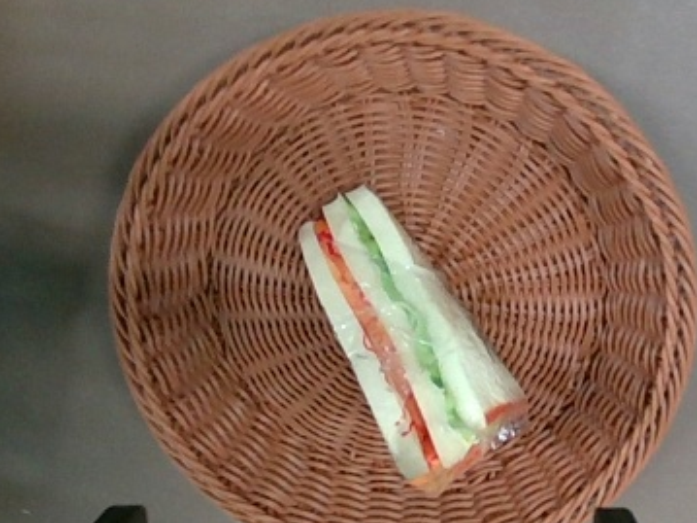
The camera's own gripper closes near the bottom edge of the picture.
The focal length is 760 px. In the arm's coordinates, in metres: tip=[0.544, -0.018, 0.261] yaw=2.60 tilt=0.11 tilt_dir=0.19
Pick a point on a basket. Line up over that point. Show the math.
Basket: pixel (233, 189)
Spot straight below the gripper: (437, 291)
Error right in the picture ≈ -0.113 m
Error up in the picture ≈ 0.040 m
Picture right, in the arm's axes = (cos(yaw), sin(yaw)) = (cos(2.60), sin(2.60)) = (-0.857, 0.516)
Picture up, in the arm's axes = (-sin(yaw), cos(yaw)) = (-0.516, -0.857)
Move = error right * picture right + error up * picture up = -0.113 * (-0.857, 0.516) + 0.040 * (-0.516, -0.857) = (0.076, -0.093) m
Goal = tip + move = (0.544, -0.018) + (0.076, -0.093) = (0.620, -0.111) m
Distance to move = sqrt(0.076^2 + (-0.093)^2) = 0.120 m
Lined up already (within 0.02 m)? 0.120 >= 0.02, so no
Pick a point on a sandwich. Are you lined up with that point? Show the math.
Sandwich: pixel (408, 364)
Spot straight below the gripper: (437, 291)
Error right in the picture ≈ -0.011 m
Error up in the picture ≈ -0.025 m
Picture right, in the arm's axes = (cos(yaw), sin(yaw)) = (cos(2.60), sin(2.60)) = (-0.857, 0.516)
Picture up, in the arm's axes = (-sin(yaw), cos(yaw)) = (-0.516, -0.857)
Move = error right * picture right + error up * picture up = -0.011 * (-0.857, 0.516) + (-0.025) * (-0.516, -0.857) = (0.022, 0.016) m
Goal = tip + move = (0.544, -0.018) + (0.022, 0.016) = (0.566, -0.002) m
Distance to move = sqrt(0.022^2 + 0.016^2) = 0.027 m
Lined up (within 0.02 m)? 0.027 >= 0.02, so no
